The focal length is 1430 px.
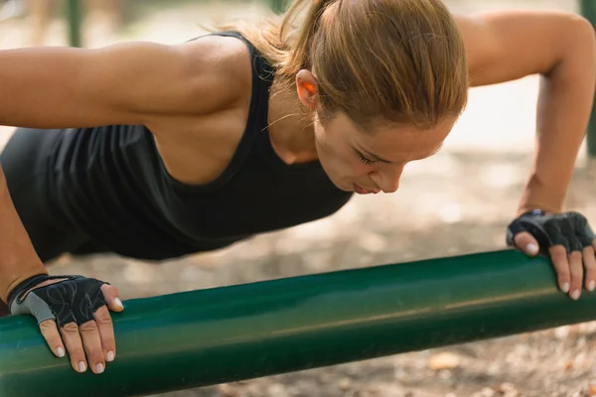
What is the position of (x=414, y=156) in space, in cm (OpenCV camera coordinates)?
(19, -7, 228)

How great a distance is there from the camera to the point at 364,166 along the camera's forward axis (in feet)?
7.71

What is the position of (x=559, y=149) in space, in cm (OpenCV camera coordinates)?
(55, -10, 298)

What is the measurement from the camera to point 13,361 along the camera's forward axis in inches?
75.0

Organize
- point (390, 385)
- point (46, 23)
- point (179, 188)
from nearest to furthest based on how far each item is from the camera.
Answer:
point (179, 188), point (390, 385), point (46, 23)

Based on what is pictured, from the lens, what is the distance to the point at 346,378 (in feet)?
12.8

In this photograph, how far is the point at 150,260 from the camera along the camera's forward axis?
3.55m

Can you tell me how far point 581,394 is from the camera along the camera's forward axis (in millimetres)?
3193

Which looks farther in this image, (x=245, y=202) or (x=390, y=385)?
(x=390, y=385)

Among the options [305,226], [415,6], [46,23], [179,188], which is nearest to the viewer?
[415,6]

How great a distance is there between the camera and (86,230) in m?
3.34

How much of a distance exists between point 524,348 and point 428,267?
1849 millimetres

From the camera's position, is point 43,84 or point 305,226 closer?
point 43,84

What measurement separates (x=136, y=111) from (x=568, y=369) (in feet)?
5.45

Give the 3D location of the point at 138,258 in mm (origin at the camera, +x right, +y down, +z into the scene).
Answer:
(-388, 146, 3473)

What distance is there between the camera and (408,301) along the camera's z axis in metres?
2.21

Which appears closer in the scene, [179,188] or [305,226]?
[179,188]

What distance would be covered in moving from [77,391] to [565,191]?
53.6 inches

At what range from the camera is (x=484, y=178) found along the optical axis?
7004 millimetres

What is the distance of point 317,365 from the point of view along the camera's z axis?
2187mm

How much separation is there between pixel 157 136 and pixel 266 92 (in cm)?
22

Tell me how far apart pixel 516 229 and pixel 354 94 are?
0.58 metres

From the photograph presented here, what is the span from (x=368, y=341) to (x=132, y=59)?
632mm
